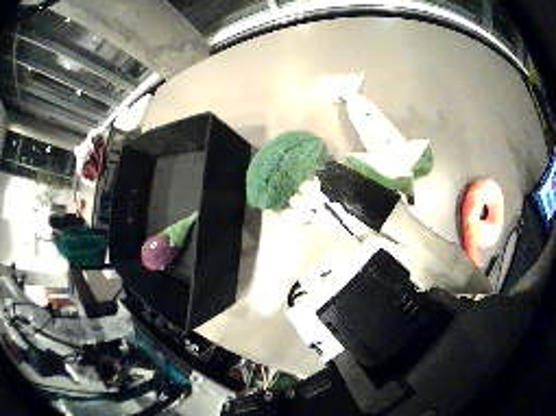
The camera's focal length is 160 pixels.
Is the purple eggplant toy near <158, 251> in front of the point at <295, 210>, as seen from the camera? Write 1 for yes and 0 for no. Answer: 0
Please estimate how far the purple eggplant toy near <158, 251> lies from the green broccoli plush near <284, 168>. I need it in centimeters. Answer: Somewhere around 34.4 centimeters.
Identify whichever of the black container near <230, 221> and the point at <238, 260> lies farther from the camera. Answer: The point at <238, 260>, it's more distant.
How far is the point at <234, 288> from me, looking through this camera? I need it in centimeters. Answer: Approximately 32.7 centimeters.
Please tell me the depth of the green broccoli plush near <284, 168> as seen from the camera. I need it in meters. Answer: That's 0.233 meters.
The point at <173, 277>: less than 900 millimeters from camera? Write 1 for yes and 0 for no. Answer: 1
